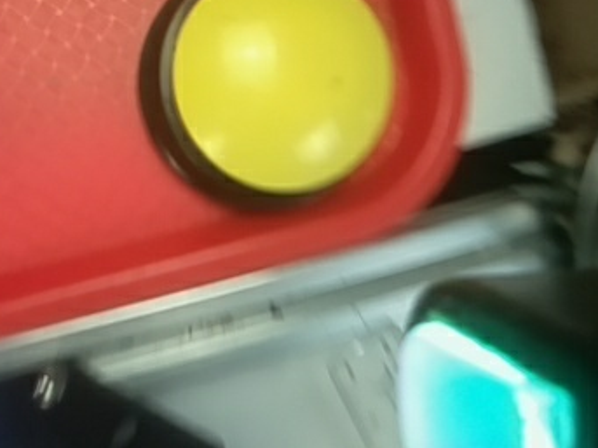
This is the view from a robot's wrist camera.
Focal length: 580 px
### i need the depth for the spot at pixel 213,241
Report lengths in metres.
0.203 meters.

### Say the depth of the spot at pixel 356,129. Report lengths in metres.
0.188 meters.

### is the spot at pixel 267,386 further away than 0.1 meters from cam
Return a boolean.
True

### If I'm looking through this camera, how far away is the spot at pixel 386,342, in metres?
0.232 meters.

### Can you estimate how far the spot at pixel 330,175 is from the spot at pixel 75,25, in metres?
0.103 meters.

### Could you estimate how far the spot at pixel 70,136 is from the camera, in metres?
0.192 meters.

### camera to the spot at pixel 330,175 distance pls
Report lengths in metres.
0.189 meters.

